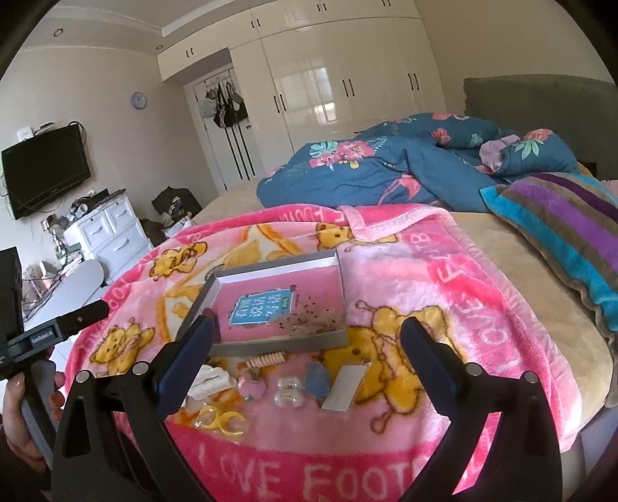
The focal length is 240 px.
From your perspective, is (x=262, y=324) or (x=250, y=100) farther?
(x=250, y=100)

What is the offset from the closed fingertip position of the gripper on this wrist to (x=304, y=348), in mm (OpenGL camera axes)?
(-6, -103, -203)

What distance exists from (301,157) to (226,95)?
2.90 meters

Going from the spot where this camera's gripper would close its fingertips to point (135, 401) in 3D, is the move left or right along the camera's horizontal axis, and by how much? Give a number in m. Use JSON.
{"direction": "left", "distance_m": 0.054}

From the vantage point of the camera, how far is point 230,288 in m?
0.54

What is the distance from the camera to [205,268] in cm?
64.3

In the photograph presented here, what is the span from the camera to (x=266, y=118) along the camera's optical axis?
2.41 metres

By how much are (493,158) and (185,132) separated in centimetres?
342.2

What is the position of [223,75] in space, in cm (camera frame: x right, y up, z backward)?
(-120.0, 255.4, -253.1)

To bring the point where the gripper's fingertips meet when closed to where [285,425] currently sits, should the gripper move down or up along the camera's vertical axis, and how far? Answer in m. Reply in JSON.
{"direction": "down", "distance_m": 0.174}

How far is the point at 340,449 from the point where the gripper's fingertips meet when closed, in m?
0.20

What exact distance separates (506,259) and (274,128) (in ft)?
8.79

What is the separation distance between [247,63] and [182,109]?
1.22 metres

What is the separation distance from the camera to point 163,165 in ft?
7.40

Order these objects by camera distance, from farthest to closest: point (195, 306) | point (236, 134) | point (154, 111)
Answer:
1. point (236, 134)
2. point (154, 111)
3. point (195, 306)

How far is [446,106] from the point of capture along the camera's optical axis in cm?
209.3

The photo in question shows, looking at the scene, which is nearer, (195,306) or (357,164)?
(195,306)

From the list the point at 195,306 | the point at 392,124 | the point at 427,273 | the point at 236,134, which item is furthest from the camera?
the point at 236,134

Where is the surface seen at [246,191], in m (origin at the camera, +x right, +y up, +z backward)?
(-0.393, 0.405, -1.470)

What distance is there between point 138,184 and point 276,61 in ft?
6.60

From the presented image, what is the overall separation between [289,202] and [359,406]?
0.63 metres

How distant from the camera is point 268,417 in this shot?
0.25 meters

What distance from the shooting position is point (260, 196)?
1015mm

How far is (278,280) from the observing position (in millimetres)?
518

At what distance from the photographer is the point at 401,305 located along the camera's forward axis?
0.36 meters

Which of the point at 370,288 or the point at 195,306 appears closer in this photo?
the point at 370,288

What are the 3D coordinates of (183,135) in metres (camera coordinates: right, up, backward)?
(-1.692, 1.616, -2.638)
